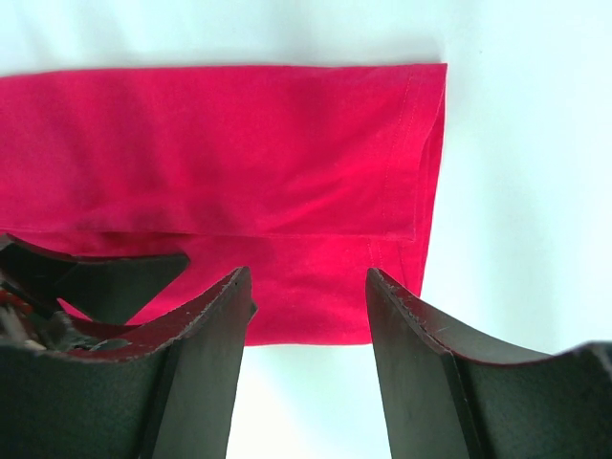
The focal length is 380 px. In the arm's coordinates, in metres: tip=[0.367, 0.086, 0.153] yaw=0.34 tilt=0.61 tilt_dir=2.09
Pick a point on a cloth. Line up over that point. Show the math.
Cloth: pixel (294, 174)
Spot straight below the gripper: (331, 205)
Gap right in the picture ≈ -0.027 m
Gap up in the picture ≈ 0.022 m
Picture right, in the arm's axes = (cos(yaw), sin(yaw)) = (cos(0.34), sin(0.34)) = (0.943, 0.333)
Picture up, in the arm's axes = (-sin(yaw), cos(yaw)) = (-0.333, 0.943)
Move = gap right × picture right + gap up × picture up = -0.027 × (0.943, 0.333) + 0.022 × (-0.333, 0.943) = (-0.033, 0.012) m
Goal = tip + move = (0.367, 0.086) + (-0.033, 0.012) = (0.334, 0.098) m
Length of the move = √((-0.033)² + 0.012²) = 0.035 m
Lined up before the move (within 0.02 m)? 0.035 ≥ 0.02, so no
